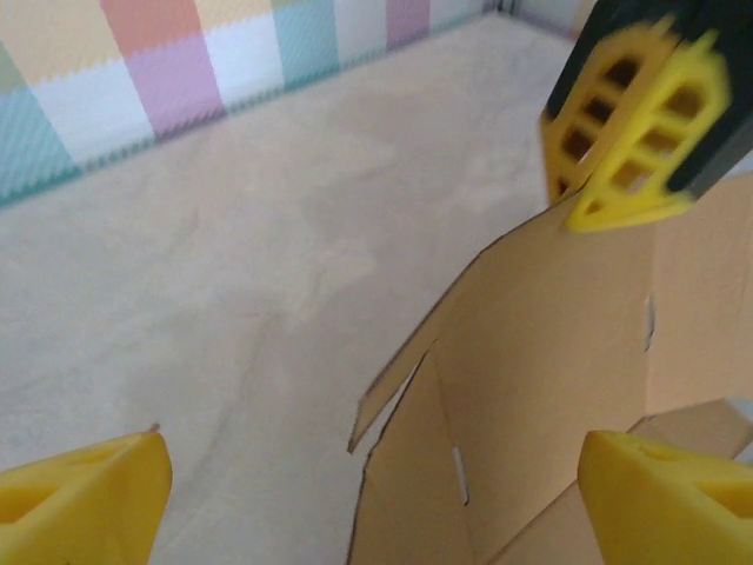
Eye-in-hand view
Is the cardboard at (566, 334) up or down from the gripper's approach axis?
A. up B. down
B. down
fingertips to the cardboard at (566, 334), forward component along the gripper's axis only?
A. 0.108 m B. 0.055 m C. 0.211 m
A. 0.108 m
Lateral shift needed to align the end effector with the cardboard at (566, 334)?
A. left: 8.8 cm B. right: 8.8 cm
B. right: 8.8 cm
